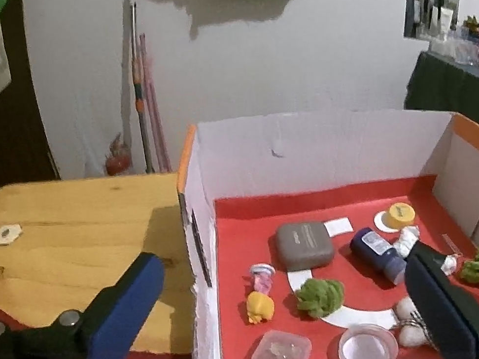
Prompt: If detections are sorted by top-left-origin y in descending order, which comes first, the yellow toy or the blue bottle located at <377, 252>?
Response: the yellow toy

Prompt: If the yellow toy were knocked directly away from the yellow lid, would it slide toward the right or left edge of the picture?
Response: left

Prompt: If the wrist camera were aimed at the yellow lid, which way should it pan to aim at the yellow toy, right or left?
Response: left

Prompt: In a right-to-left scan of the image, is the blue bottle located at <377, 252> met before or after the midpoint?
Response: before

